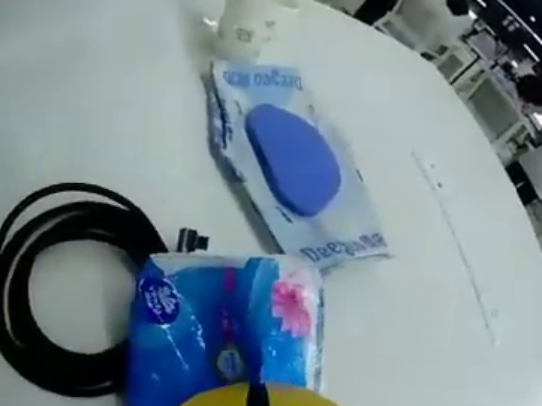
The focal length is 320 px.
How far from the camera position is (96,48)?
0.245m

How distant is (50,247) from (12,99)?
0.138m

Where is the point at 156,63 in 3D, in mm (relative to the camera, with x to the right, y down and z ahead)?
(-106, -136, 268)

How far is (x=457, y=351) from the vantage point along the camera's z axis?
26.2 cm

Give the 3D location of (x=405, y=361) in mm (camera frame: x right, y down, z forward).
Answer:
(114, 128, 223)

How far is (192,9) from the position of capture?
35.9 cm

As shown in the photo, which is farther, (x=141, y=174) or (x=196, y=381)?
(x=141, y=174)

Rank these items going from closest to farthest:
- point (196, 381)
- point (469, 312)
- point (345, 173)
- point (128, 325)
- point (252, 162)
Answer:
point (196, 381) → point (128, 325) → point (252, 162) → point (345, 173) → point (469, 312)

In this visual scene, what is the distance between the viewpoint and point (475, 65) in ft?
8.933

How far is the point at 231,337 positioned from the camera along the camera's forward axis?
4.39 inches

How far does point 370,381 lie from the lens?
0.651 ft

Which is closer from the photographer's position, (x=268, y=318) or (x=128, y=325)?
(x=268, y=318)

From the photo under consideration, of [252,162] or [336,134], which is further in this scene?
[336,134]

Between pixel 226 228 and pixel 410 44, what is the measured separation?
2988mm

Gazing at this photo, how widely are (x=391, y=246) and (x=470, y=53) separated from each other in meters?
3.645

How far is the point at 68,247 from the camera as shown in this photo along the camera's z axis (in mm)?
152

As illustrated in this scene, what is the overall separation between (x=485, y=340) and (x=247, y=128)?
36.7cm

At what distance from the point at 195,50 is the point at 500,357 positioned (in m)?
0.530

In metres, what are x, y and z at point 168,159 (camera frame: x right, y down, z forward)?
(-0.072, -0.032, 0.216)

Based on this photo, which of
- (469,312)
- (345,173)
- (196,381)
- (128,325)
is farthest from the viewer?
(469,312)

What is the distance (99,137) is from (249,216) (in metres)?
0.123

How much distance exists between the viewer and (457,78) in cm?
297.7

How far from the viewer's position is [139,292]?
0.124 metres
